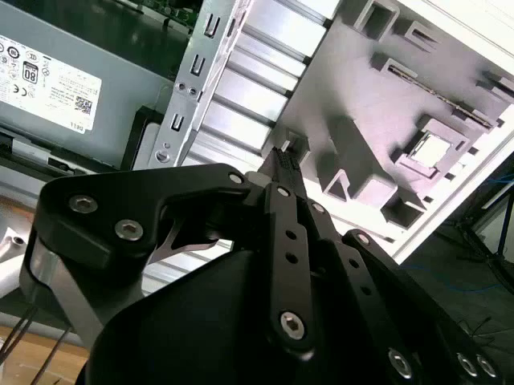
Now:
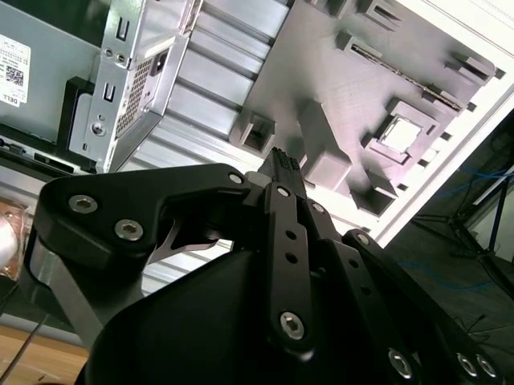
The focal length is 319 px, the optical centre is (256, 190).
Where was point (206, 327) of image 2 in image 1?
on the gripper
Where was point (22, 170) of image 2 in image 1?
hidden
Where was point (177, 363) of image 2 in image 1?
on the gripper
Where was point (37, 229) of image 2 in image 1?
on the gripper
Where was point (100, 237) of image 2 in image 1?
on the gripper
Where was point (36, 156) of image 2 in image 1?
hidden
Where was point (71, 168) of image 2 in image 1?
hidden
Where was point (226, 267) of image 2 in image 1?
on the gripper
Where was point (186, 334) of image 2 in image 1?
on the gripper
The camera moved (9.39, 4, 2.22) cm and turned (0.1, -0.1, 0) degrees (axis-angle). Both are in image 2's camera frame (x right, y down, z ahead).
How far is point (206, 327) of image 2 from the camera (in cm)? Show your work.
Same point in image 1: it moves with the camera, so can't triangulate
Estimated depth ≈ 6.4 cm
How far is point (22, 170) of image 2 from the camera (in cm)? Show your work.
Same point in image 1: hidden, so can't triangulate
Estimated depth ≈ 21.9 cm
